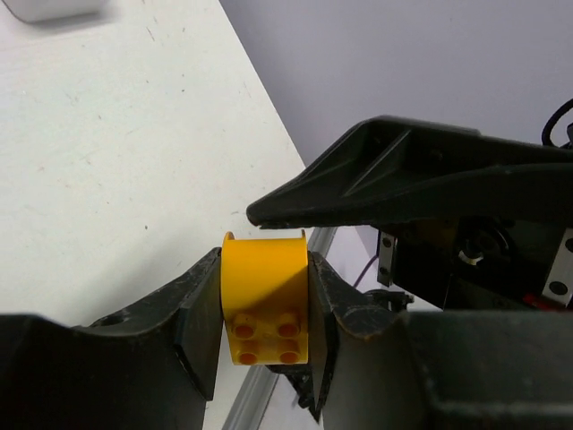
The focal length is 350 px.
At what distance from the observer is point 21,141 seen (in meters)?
0.264

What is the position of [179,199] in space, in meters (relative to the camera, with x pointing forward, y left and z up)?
(0.383, 0.109, 0.021)

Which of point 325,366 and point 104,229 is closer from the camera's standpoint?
point 325,366

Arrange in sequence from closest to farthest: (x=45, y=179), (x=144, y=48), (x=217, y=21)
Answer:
1. (x=45, y=179)
2. (x=144, y=48)
3. (x=217, y=21)

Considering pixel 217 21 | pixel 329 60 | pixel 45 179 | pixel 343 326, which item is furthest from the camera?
pixel 329 60

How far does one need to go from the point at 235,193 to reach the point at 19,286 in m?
0.267

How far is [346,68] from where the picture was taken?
582 millimetres

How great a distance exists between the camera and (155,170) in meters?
0.364

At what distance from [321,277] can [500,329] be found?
0.076m

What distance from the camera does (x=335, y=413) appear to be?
0.245 feet

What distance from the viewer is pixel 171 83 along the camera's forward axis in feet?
1.349

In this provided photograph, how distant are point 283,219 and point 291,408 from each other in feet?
1.341

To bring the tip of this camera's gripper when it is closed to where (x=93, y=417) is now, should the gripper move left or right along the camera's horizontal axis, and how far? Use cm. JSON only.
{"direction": "left", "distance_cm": 1.9}

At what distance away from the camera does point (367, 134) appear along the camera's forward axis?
0.170m

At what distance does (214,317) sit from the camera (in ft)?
0.361

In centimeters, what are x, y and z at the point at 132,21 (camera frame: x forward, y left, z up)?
(38.0, 16.2, 21.5)

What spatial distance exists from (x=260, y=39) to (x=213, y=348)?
60.2 centimetres

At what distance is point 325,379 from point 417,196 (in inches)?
3.16

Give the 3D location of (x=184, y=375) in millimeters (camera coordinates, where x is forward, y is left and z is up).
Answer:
(76, 21, -34)

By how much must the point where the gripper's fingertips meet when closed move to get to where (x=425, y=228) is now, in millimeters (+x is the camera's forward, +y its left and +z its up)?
(22, -77, 12)

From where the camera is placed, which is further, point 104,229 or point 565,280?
point 104,229

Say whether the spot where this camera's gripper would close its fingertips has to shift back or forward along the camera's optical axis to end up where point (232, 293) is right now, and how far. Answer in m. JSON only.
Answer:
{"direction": "back", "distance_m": 0.025}

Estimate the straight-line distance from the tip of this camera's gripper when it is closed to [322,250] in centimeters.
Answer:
49.1

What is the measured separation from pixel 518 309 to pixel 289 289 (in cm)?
10.3

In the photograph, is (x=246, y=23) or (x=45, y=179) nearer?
(x=45, y=179)

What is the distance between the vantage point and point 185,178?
1.304ft

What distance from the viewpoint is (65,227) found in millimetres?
277
